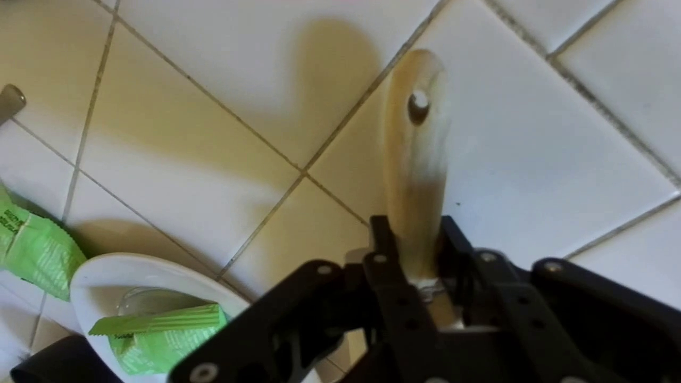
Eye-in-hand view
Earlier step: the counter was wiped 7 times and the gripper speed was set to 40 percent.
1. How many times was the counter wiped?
The counter was wiped 7 times.
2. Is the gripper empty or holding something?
Holding something
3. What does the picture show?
A black gripper holds an object with a pale wooden handle over a white tiled surface, with green wrappers and a white dish to the left.
4. So which is further, point [217, 131] or point [428, 188]?
point [217, 131]
5. Range to the handle at [416, 149]? (in mm)
143
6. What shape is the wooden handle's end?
The end of the wooden handle is rounded, with a hole through it.
